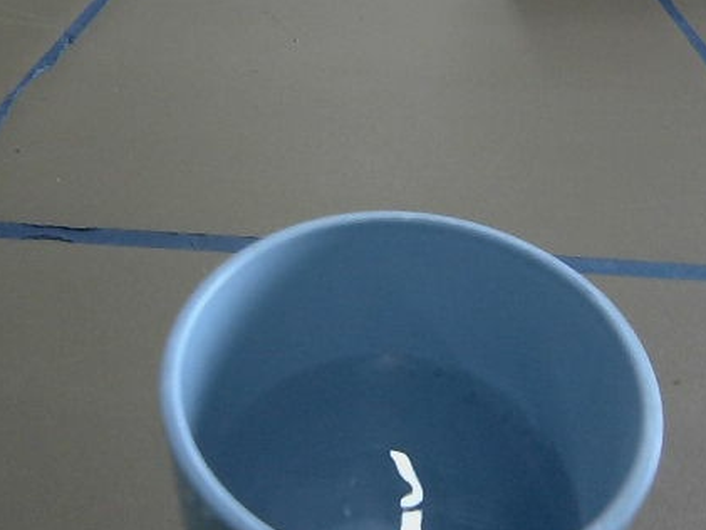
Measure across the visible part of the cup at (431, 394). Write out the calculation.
Real size ≈ 7.7 cm
Edge pixels: (161, 394), (658, 394)
Apparent size = 658 - 161 = 497 px
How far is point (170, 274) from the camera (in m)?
0.30
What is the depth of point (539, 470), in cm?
15.9
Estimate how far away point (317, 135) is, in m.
0.39
